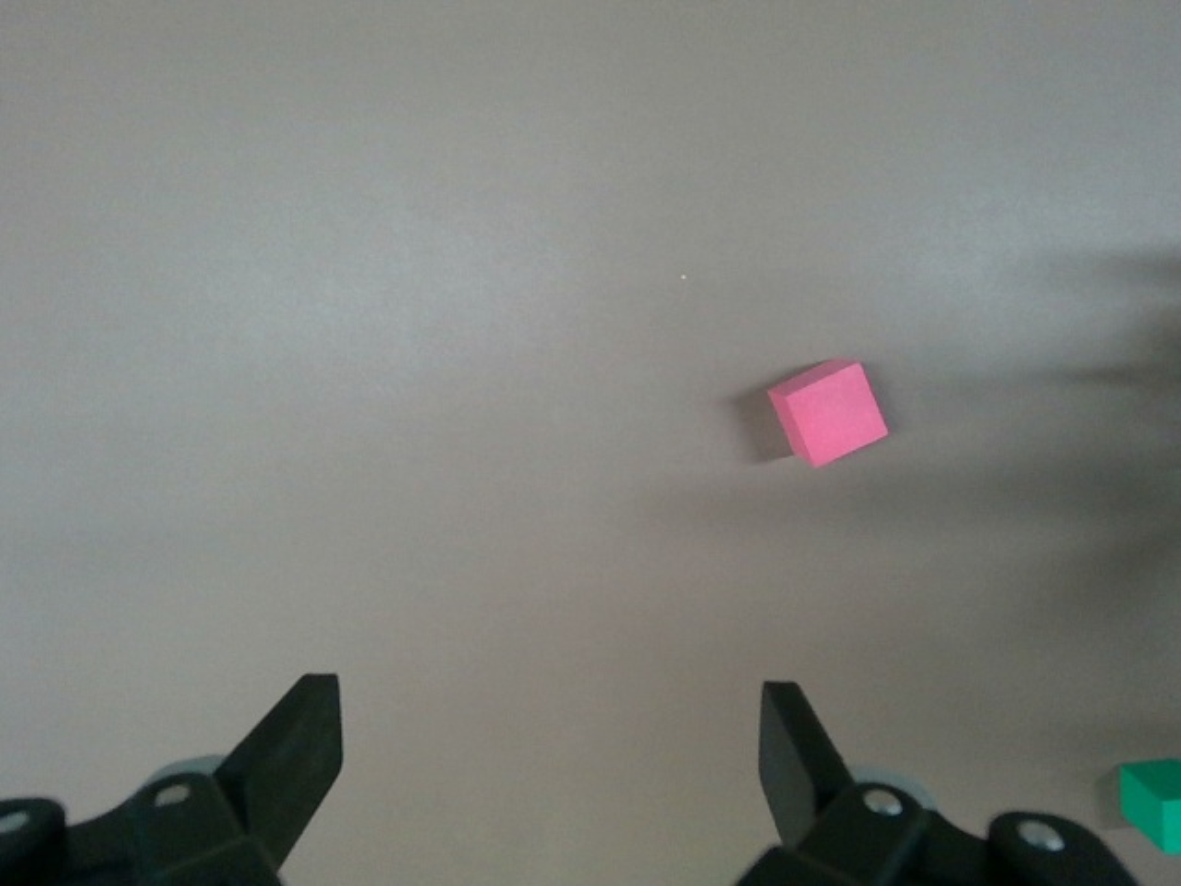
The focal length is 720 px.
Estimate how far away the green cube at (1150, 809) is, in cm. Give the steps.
Real size ≈ 6.1 cm
Endpoints: (1150, 761), (1150, 838)
Size in pixels = 838 − 761 = 77 px
Depth = focal length × real size / size in pixels = 720 × 6.1 / 77 = 57.0 cm
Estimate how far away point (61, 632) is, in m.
0.633
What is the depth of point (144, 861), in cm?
9.1
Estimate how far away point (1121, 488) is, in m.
0.587
